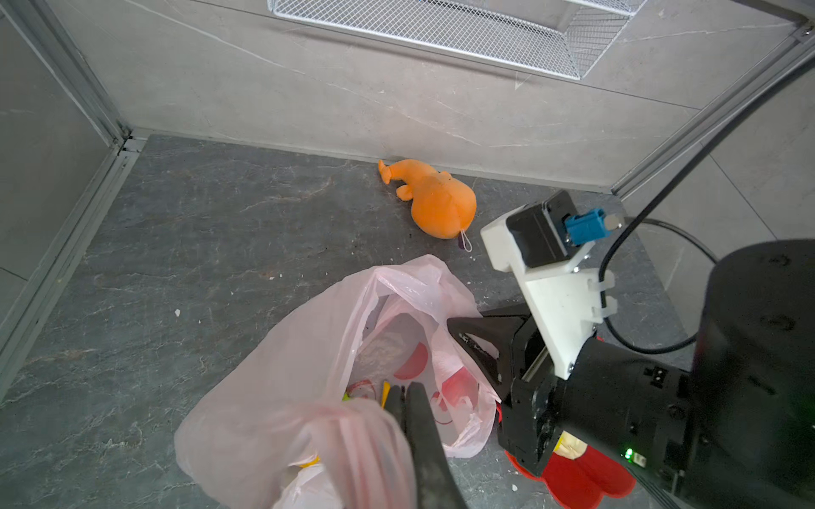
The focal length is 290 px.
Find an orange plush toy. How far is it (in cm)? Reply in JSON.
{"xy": [442, 211], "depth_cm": 50.7}
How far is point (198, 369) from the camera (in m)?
0.388
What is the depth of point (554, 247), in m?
0.150
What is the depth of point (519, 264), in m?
0.161
